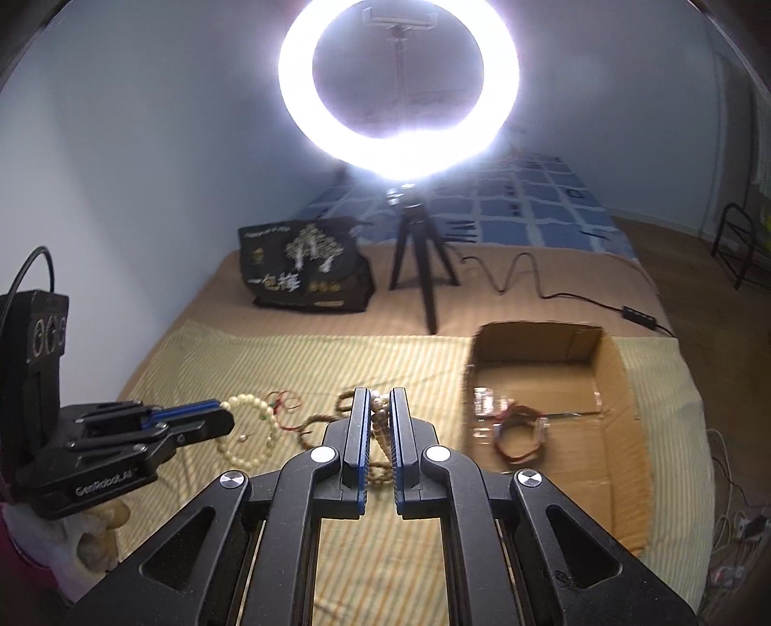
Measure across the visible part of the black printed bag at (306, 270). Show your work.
Actual size ≈ 14.8 cm
Edge pixels: (303, 220), (309, 310)
Size in pixels = √((309 - 303)² + (310 - 220)²) = 90 px
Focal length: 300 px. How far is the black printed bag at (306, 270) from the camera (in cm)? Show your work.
Distance from the camera = focal length × actual size / size in pixels = 300 × 14.8 / 90 = 49.3 cm
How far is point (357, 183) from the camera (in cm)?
105.8
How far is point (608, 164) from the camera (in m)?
1.054
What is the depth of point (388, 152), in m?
0.302
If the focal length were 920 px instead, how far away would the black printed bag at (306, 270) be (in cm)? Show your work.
Distance from the camera = focal length × actual size / size in pixels = 920 × 14.8 / 90 = 151.3 cm
